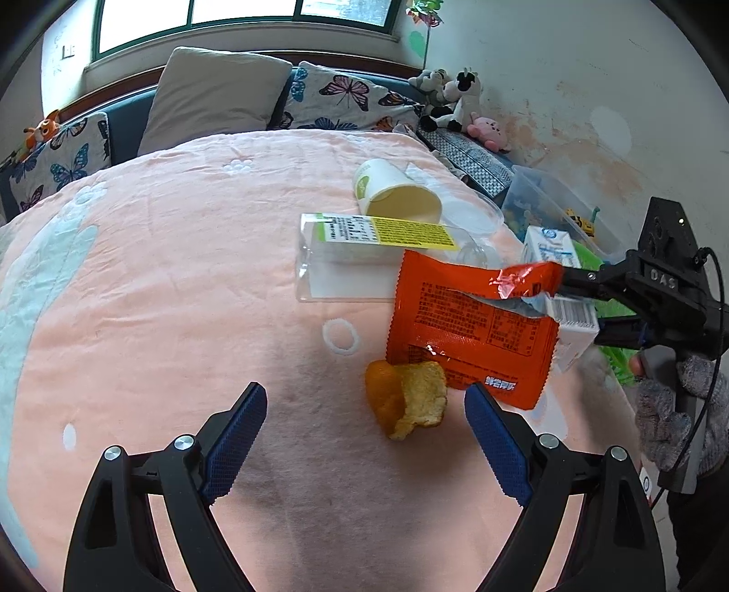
Q: camera distance: the surface at (554,450) less than the surface at (425,452)? (yes/no)
A: Yes.
Q: From the camera, how far is the surface at (530,211)?
A: Roughly 74.4 centimeters from the viewpoint.
Q: What is the depth separation between the surface at (601,360) and the surface at (262,160), the farther of the two?
A: Something like 8.9 centimeters.
Q: What is the true 3D distance from the surface at (461,359) to the surface at (601,360)?
A: That's roughly 21.9 centimeters.
Q: How far is the surface at (147,192) from me, looking through this camera?
A: The depth is 24.4 centimeters.
Q: camera to the surface at (461,359) distance pls
A: About 16.5 centimeters.
